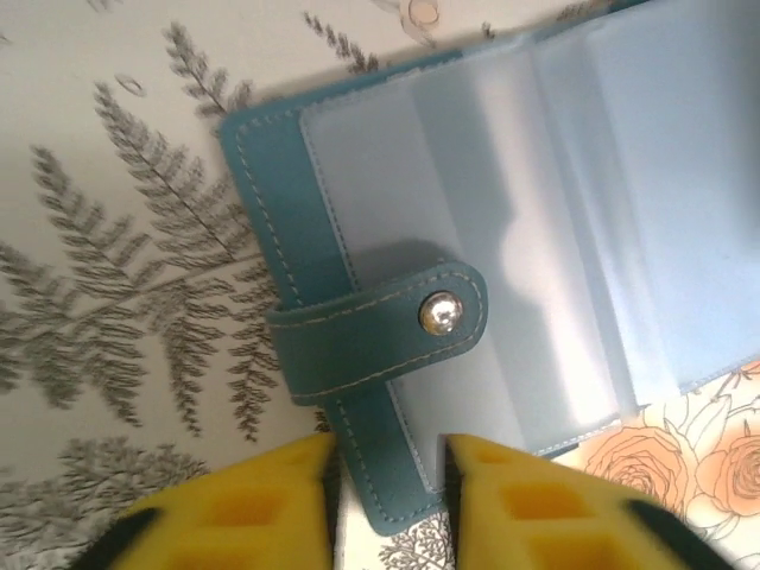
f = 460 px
Query: gap between jaw tips and the card holder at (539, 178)? Measure in mm.
Result: 70
Query: gap between jaw tips and the snap strap? Measure in mm.
Result: 24
